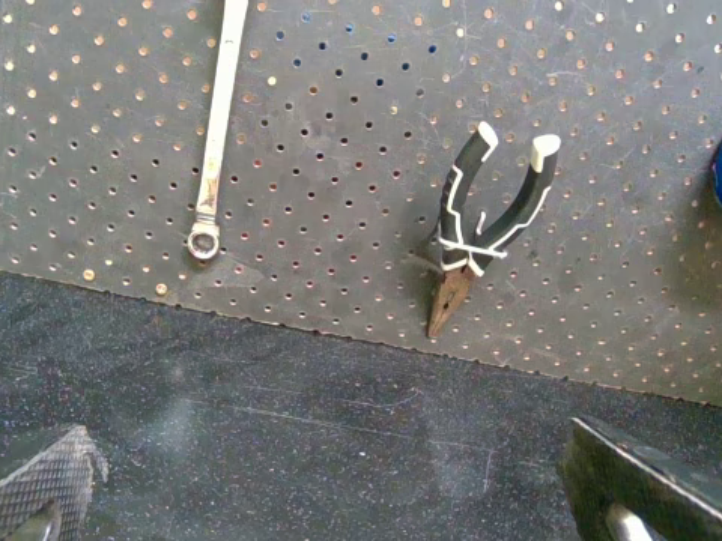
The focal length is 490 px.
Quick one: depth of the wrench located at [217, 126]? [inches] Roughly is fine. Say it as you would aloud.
Twelve inches
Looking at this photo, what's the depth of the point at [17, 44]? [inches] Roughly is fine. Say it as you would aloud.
Eleven inches
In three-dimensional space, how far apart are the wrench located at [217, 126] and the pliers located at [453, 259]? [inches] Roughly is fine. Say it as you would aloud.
Seven inches
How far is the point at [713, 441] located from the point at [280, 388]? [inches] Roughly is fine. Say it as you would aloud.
Thirteen inches
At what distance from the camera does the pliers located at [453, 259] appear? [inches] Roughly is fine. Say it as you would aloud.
Thirteen inches
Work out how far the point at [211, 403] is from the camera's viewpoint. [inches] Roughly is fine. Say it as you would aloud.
Eleven inches
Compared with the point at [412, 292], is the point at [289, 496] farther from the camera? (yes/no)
No
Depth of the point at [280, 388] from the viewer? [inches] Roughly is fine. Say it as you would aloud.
Twelve inches
